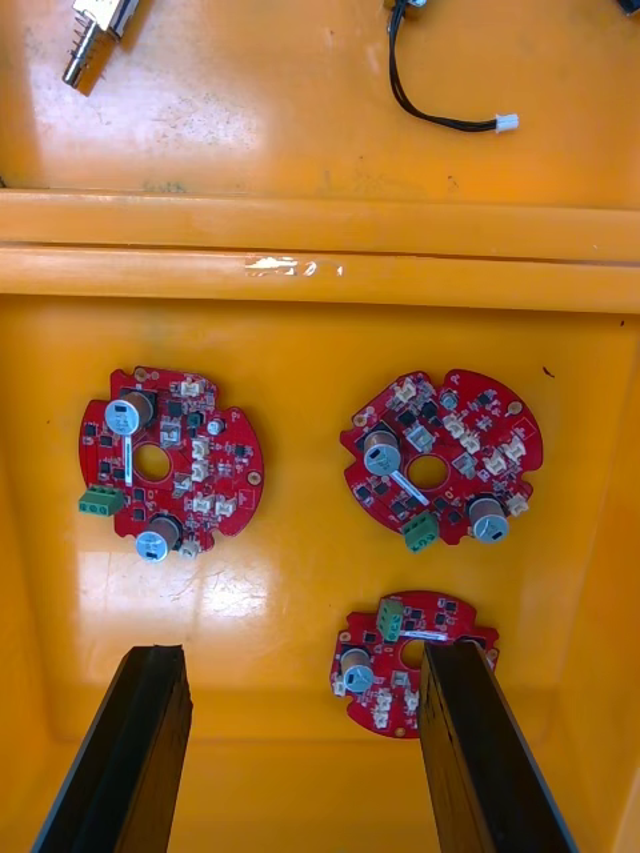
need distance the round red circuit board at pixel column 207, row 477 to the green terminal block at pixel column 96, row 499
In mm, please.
54 mm
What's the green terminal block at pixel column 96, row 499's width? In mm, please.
19 mm
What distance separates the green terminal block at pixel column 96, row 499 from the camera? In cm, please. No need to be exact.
25 cm
